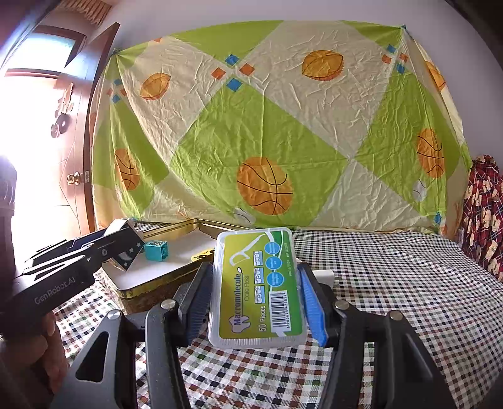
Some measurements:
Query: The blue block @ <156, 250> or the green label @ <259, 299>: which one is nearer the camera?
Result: The green label is the nearer one.
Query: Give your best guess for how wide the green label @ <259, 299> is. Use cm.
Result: It's about 4.2 centimetres across.
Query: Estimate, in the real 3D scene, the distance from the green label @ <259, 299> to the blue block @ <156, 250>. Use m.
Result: Around 0.302 metres, point to point.
